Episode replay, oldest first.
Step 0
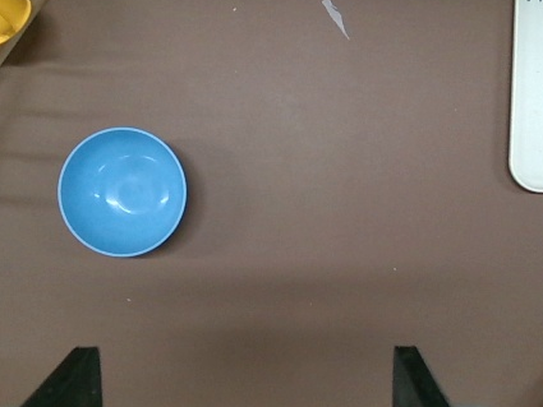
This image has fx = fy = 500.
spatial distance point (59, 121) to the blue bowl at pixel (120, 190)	0.110 metres.
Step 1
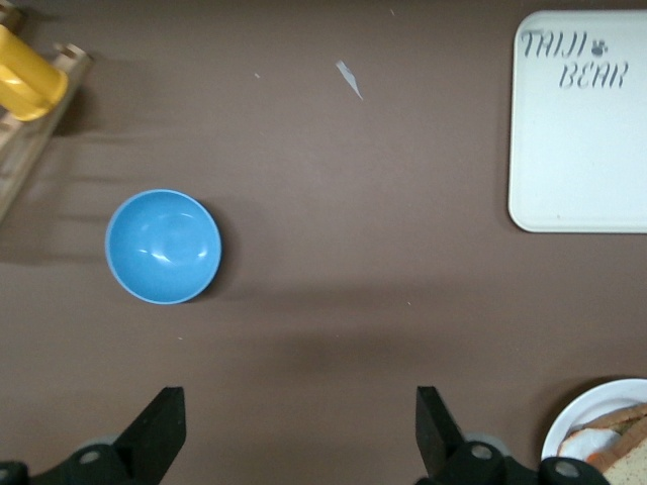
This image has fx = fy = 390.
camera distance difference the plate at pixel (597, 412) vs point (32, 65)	0.088 metres.
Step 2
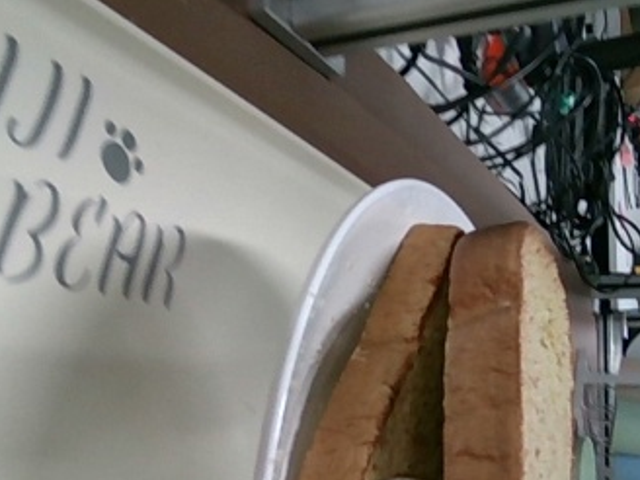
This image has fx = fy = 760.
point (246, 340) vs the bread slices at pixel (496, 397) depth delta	0.106 metres.
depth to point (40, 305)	0.210 metres.
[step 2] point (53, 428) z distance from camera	0.211 metres.
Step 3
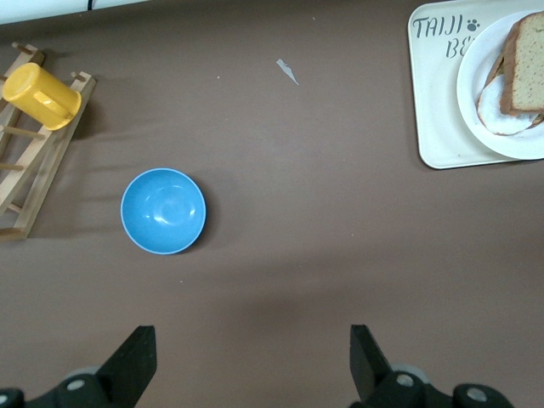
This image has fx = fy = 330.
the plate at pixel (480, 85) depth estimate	0.532 metres.
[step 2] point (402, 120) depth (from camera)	0.488 metres.
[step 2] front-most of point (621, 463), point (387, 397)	Point (387, 397).
